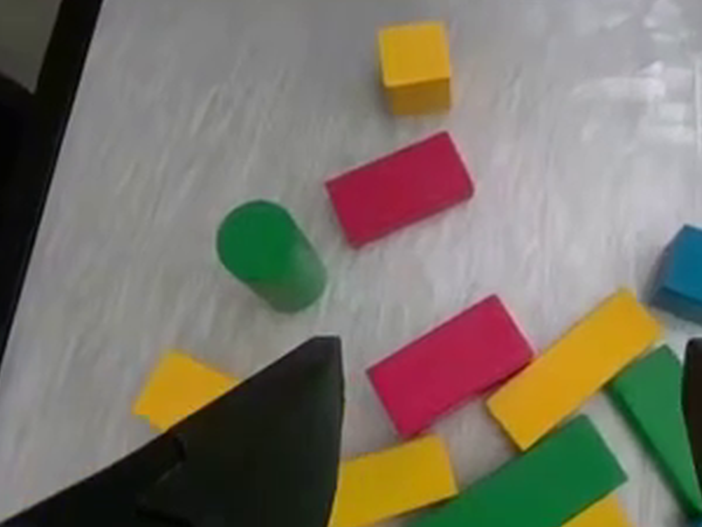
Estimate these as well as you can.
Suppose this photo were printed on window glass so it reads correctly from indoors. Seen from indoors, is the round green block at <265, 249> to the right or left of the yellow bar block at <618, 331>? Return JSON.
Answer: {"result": "left"}
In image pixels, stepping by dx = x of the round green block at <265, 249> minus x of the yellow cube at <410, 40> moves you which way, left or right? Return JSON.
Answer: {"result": "left"}
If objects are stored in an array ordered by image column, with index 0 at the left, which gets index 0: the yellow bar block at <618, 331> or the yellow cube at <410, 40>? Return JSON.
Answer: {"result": "the yellow cube"}
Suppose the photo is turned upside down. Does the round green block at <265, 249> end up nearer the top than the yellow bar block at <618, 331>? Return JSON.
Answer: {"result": "no"}
